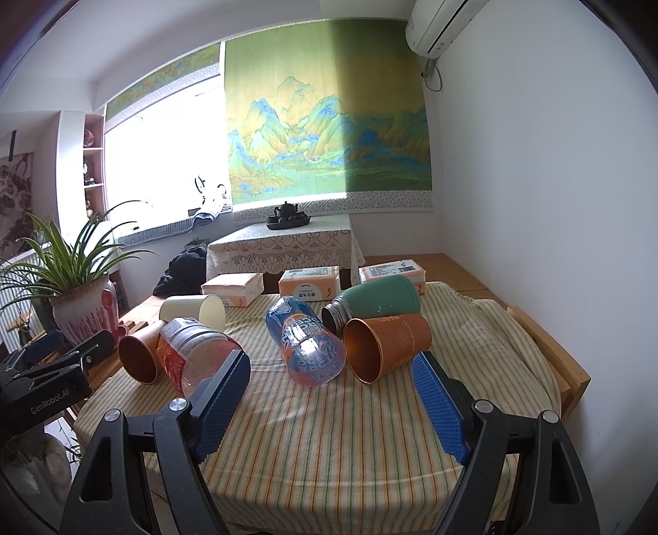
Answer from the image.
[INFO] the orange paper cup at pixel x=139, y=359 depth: 27.8 cm.
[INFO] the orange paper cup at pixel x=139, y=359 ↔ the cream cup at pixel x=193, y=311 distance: 11.4 cm.
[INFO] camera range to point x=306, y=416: 22.4 cm.
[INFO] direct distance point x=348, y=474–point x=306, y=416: 7.7 cm.
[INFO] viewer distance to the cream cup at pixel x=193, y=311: 32.7 cm.
